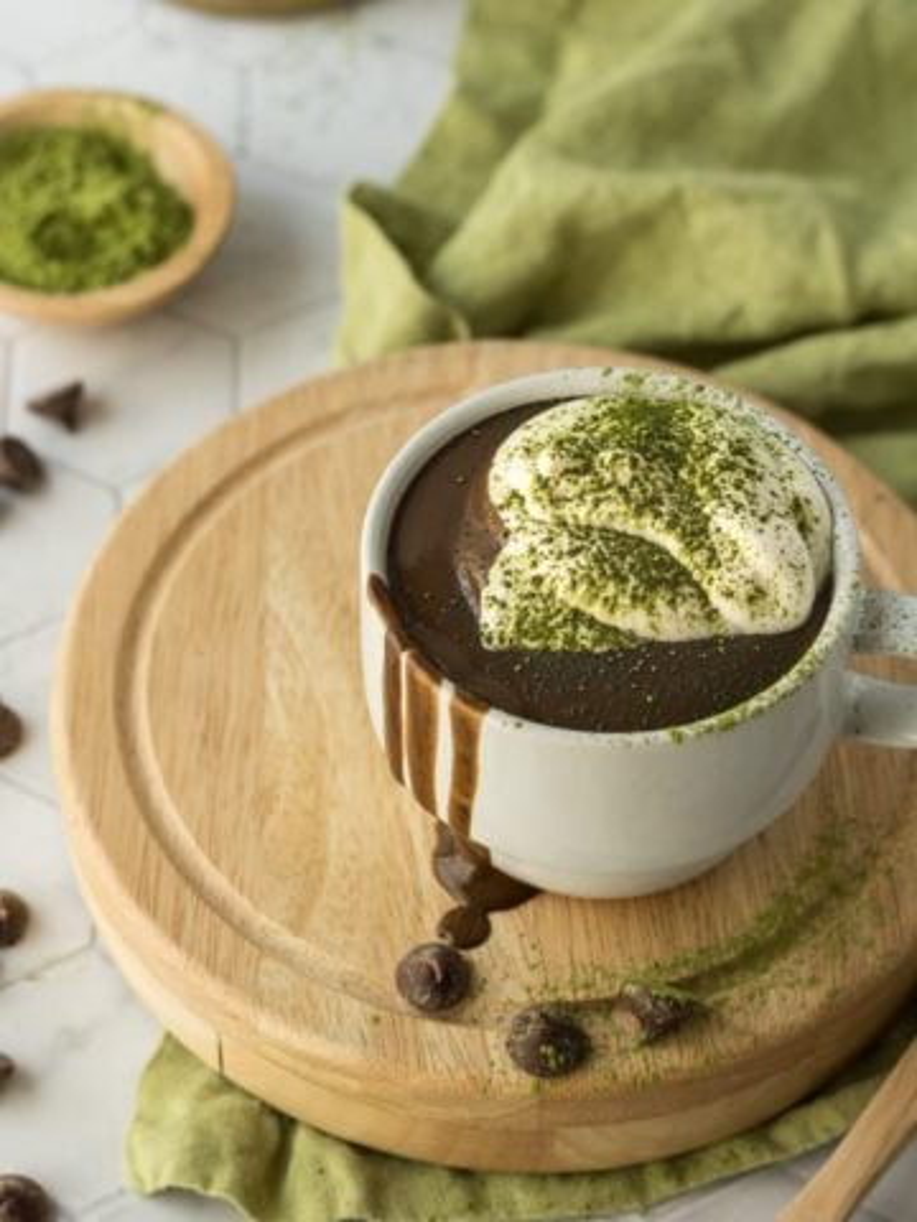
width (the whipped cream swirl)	6cm
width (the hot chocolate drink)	8cm
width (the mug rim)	9cm
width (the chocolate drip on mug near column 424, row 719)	2cm
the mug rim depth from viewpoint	61cm
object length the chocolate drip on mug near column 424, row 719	5cm
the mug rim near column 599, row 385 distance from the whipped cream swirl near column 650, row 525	5cm
